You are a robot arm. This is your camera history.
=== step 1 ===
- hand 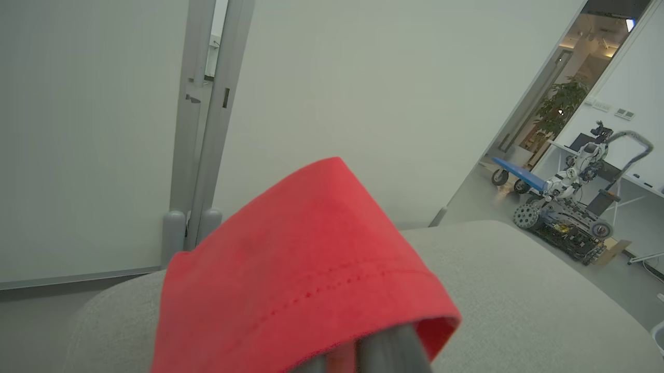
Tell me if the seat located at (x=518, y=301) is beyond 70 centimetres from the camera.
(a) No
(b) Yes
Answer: (a) No
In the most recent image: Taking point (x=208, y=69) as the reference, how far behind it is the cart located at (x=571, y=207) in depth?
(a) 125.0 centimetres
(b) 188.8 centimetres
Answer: (a) 125.0 centimetres
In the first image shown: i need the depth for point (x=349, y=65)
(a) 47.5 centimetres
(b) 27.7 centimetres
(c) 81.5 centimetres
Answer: (a) 47.5 centimetres
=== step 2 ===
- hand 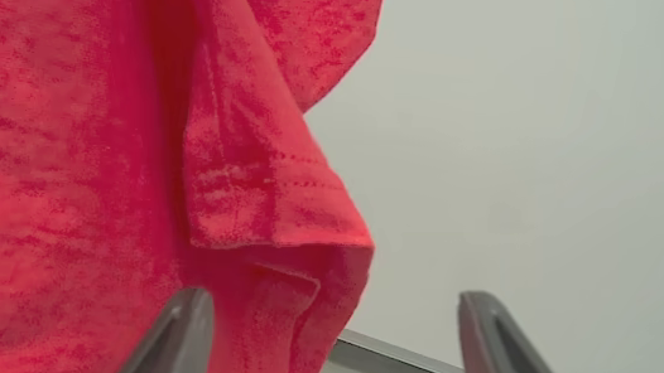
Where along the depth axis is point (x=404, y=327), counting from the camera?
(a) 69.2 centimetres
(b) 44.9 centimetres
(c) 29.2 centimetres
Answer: (a) 69.2 centimetres
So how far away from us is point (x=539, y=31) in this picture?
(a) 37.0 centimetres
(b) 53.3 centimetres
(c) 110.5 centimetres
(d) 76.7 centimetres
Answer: (b) 53.3 centimetres
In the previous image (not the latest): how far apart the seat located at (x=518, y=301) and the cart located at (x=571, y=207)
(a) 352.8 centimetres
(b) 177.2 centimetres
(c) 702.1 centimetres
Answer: (b) 177.2 centimetres
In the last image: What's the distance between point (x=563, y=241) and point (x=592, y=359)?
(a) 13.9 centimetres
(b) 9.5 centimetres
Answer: (a) 13.9 centimetres
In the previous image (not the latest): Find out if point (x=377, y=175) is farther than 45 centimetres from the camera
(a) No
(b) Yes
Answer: (b) Yes
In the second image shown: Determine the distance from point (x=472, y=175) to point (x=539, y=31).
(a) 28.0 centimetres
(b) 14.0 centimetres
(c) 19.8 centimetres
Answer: (b) 14.0 centimetres
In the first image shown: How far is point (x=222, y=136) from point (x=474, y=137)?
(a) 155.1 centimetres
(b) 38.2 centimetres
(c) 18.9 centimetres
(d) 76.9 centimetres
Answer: (d) 76.9 centimetres
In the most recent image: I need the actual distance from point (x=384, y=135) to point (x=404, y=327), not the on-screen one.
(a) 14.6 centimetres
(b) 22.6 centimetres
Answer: (b) 22.6 centimetres
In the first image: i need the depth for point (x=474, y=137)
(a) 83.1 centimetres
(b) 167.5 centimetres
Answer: (a) 83.1 centimetres
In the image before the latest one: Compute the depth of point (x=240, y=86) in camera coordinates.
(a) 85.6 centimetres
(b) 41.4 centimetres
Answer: (b) 41.4 centimetres
